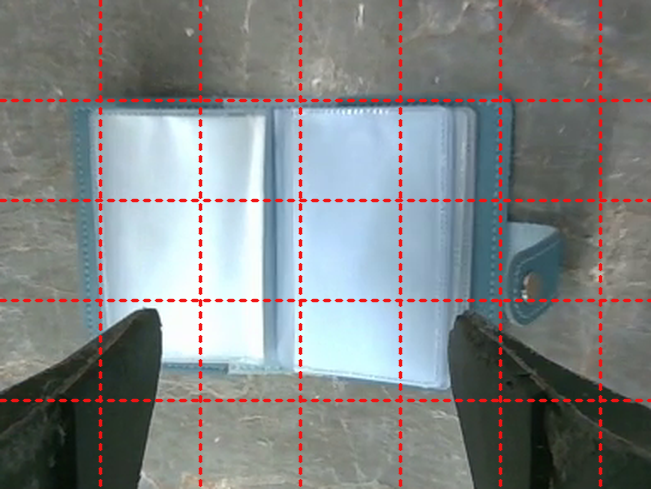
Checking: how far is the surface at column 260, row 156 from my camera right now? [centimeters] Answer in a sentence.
It's 22.9 cm away.
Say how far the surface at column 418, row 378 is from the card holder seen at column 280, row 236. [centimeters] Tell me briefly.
Best guess: 6.9 cm.
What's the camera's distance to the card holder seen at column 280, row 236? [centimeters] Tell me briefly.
Maybe 23.2 cm.
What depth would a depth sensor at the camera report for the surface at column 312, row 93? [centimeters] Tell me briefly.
Estimated at 23.2 cm.
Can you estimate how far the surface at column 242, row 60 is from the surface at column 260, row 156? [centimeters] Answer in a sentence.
It's about 3.8 cm.
